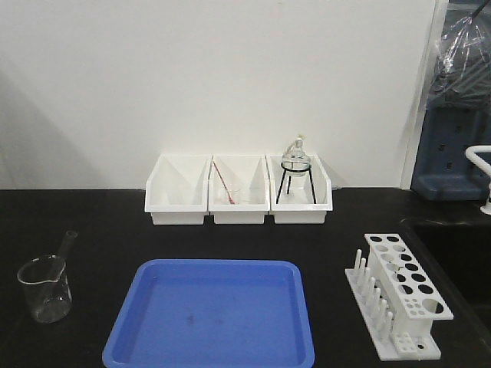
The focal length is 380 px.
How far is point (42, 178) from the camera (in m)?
1.15
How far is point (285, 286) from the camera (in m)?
0.77
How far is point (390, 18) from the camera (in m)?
0.98
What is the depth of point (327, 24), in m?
0.99
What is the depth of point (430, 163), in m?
1.12
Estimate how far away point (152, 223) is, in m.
0.97
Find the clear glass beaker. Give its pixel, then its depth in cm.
(52, 291), 70.9 cm
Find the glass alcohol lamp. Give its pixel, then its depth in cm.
(295, 162), 104.1 cm
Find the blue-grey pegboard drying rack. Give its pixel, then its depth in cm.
(457, 117), 106.2 cm
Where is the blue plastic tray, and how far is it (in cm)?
(169, 305), 72.9 cm
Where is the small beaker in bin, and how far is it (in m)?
(230, 195), 1.061 m
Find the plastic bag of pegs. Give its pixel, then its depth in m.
(462, 79), 0.956 m
